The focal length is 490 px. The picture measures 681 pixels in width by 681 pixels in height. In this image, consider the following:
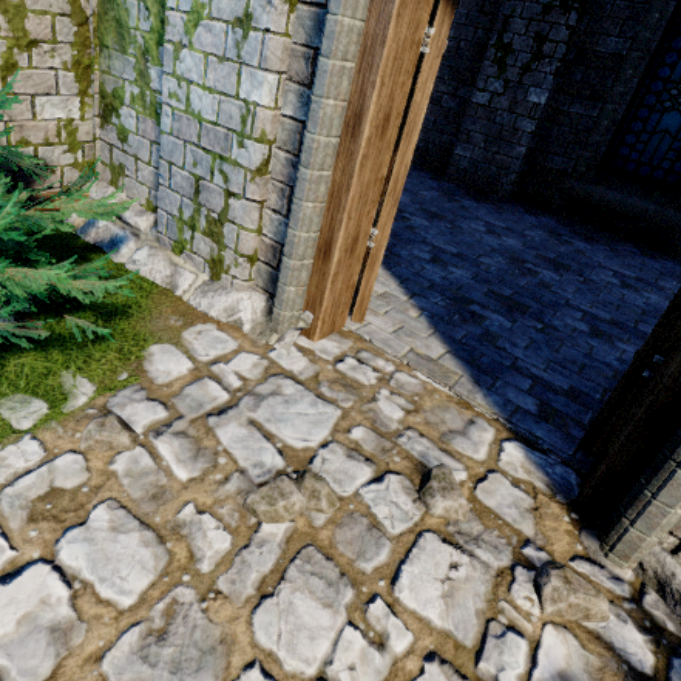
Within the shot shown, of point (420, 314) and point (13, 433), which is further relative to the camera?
point (420, 314)

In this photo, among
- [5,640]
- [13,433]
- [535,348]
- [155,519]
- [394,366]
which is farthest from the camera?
[535,348]

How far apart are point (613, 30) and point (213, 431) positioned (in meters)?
6.97

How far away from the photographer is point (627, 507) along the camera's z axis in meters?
2.39

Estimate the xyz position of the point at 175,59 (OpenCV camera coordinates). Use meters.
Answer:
(-1.05, -1.78, 2.90)

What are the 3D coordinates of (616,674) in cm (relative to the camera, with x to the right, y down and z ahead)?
(100, 121, 204)

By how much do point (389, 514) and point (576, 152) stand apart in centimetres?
643

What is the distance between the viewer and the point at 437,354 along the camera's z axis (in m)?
3.51

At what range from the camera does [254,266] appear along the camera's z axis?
325 centimetres

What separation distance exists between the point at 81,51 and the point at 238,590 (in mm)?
3955

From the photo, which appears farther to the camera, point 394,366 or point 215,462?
point 394,366

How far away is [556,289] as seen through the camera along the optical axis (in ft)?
16.3

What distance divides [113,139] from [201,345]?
7.17 ft

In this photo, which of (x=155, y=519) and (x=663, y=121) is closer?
(x=155, y=519)

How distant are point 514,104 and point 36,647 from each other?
7.56m

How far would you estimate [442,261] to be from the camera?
494cm

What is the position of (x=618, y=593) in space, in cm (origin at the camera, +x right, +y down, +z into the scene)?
(116, 105, 232)

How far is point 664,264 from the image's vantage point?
21.0 ft

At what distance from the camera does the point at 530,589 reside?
7.29 feet

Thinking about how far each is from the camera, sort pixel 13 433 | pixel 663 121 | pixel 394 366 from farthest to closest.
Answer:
pixel 663 121
pixel 394 366
pixel 13 433

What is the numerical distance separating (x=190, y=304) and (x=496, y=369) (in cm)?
215

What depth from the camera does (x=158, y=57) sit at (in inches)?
128

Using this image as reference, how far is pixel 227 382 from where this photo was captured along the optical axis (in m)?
2.81
